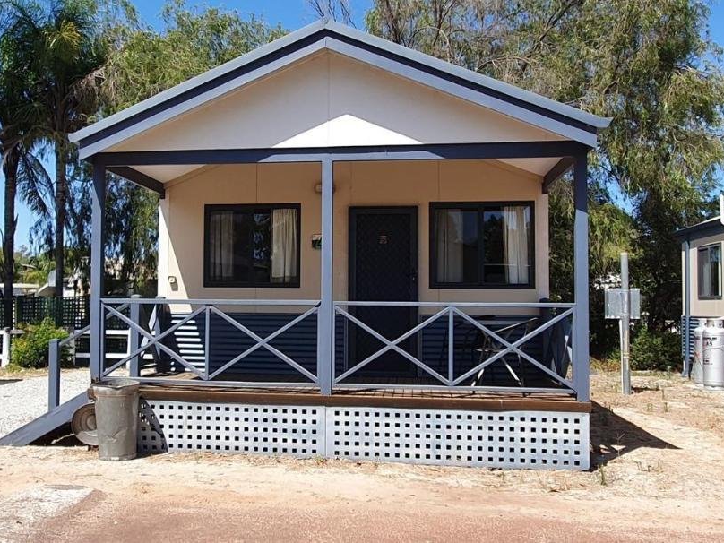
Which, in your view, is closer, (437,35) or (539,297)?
(539,297)

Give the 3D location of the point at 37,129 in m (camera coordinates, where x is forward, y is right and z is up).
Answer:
(17.07, -7.41, 3.25)

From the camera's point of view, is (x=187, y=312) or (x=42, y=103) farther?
(x=42, y=103)

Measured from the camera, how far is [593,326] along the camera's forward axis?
1784 cm

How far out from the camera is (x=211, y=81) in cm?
712

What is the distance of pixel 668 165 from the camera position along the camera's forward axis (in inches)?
621

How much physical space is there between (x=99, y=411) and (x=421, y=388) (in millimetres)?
2931

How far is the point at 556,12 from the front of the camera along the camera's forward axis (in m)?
16.8

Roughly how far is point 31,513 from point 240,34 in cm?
1378

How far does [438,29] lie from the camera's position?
16399mm

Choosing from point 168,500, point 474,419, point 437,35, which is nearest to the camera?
point 168,500

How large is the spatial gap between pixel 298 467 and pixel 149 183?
3762 mm

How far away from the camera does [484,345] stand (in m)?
7.88

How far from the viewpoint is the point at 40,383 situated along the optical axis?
503 inches

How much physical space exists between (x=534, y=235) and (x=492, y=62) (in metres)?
8.09

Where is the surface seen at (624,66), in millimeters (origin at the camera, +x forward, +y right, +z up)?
(15801, 5122, 4018)

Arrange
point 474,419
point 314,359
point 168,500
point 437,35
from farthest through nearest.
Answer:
point 437,35, point 314,359, point 474,419, point 168,500

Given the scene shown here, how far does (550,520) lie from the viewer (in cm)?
551

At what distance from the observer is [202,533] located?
495 centimetres

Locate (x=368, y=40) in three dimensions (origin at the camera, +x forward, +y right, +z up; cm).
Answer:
(703, 5, 208)

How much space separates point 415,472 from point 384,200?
11.1ft

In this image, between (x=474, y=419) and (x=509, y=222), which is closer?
(x=474, y=419)

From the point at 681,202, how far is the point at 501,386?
1016cm
